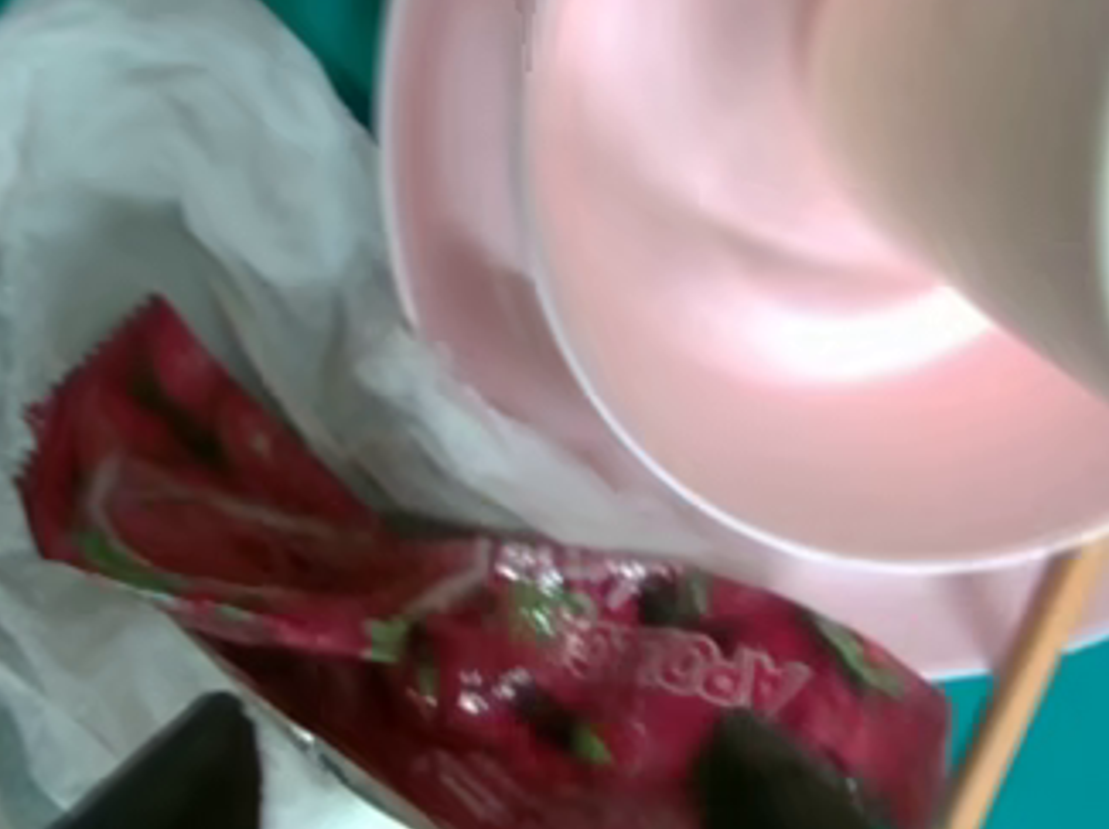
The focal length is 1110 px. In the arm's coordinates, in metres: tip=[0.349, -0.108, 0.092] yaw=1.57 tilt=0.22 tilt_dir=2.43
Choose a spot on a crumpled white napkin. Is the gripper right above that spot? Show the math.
Crumpled white napkin: pixel (39, 254)
Where the gripper would land: (409, 453)
Gap right in the picture ≈ -0.052 m
Gap up in the picture ≈ 0.028 m
Picture right, in the arm's axes = (cos(yaw), sin(yaw)) = (cos(1.57), sin(1.57)) = (0.001, 1.000)
Picture up, in the arm's axes = (-sin(yaw), cos(yaw)) = (-1.000, 0.001)
Move = gap right × picture right + gap up × picture up = -0.052 × (0.001, 1.000) + 0.028 × (-1.000, 0.001) = (-0.028, -0.052) m
Target = tip + move = (0.349, -0.108) + (-0.028, -0.052) = (0.321, -0.160) m
Length of the move = √((-0.028)² + (-0.052)²) = 0.059 m
Lined up (within 0.02 m)? 0.059 ≥ 0.02, so no
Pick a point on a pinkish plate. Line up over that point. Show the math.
Pinkish plate: pixel (438, 117)
Where the gripper would land: (409, 453)
Gap right in the picture ≈ 0.005 m
Gap up in the picture ≈ 0.047 m
Picture right, in the arm's axes = (cos(yaw), sin(yaw)) = (cos(1.57), sin(1.57)) = (0.001, 1.000)
Picture up, in the arm's axes = (-sin(yaw), cos(yaw)) = (-1.000, 0.001)
Move = gap right × picture right + gap up × picture up = 0.005 × (0.001, 1.000) + 0.047 × (-1.000, 0.001) = (-0.047, 0.005) m
Target = tip + move = (0.349, -0.108) + (-0.047, 0.005) = (0.302, -0.103) m
Length of the move = √((-0.047)² + 0.005²) = 0.047 m
Lined up before the move (within 0.02 m)? 0.047 ≥ 0.02, so no
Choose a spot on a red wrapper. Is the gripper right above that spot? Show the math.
Red wrapper: pixel (482, 636)
Where the gripper would land: (409, 453)
Gap right in the picture ≈ 0.007 m
Gap up in the picture ≈ -0.015 m
Picture right, in the arm's axes = (cos(yaw), sin(yaw)) = (cos(1.57), sin(1.57)) = (0.001, 1.000)
Picture up, in the arm's axes = (-sin(yaw), cos(yaw)) = (-1.000, 0.001)
Move = gap right × picture right + gap up × picture up = 0.007 × (0.001, 1.000) + (-0.015) × (-1.000, 0.001) = (0.015, 0.007) m
Target = tip + move = (0.349, -0.108) + (0.015, 0.007) = (0.364, -0.101) m
Length of the move = √(0.015² + 0.007²) = 0.017 m
Lined up (within 0.02 m)? 0.017 < 0.02, so yes
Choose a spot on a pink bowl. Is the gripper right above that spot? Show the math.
Pink bowl: pixel (759, 284)
Where the gripper would land: (409, 453)
Gap right in the picture ≈ 0.060 m
Gap up in the picture ≈ 0.019 m
Picture right, in the arm's axes = (cos(yaw), sin(yaw)) = (cos(1.57), sin(1.57)) = (0.001, 1.000)
Picture up, in the arm's axes = (-sin(yaw), cos(yaw)) = (-1.000, 0.001)
Move = gap right × picture right + gap up × picture up = 0.060 × (0.001, 1.000) + 0.019 × (-1.000, 0.001) = (-0.019, 0.060) m
Target = tip + move = (0.349, -0.108) + (-0.019, 0.060) = (0.330, -0.048) m
Length of the move = √((-0.019)² + 0.060²) = 0.063 m
Lined up (within 0.02 m)? 0.063 ≥ 0.02, so no
